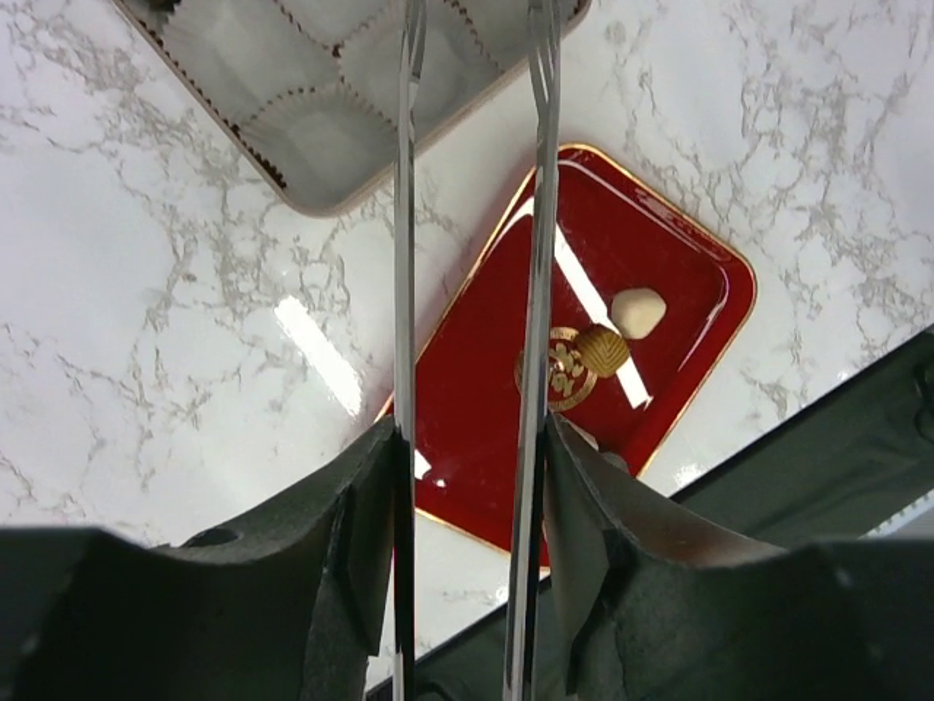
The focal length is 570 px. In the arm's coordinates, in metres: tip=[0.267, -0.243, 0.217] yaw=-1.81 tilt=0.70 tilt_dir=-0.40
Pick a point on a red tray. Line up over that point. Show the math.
Red tray: at (623, 240)
Going straight down, the gripper lands at: (428, 321)
Offset right in the picture ≈ 0.121 m
Offset up in the picture ≈ 0.048 m
Picture right, in the arm's axes = (cos(yaw), sin(yaw)) = (cos(-1.81), sin(-1.81)) = (-0.237, -0.972)
Picture up, in the arm's axes = (-sin(yaw), cos(yaw)) = (0.972, -0.237)
Move = offset right · picture right + offset up · picture up = 0.121 · (-0.237, -0.972) + 0.048 · (0.972, -0.237) = (0.018, -0.129) m
Goal = tip + move = (0.267, -0.243) + (0.018, -0.129) = (0.285, -0.372) m
Length of the move = √(0.018² + (-0.129)²) = 0.130 m
Lined up to begin with (within 0.02 m)? 0.130 ≥ 0.02, so no
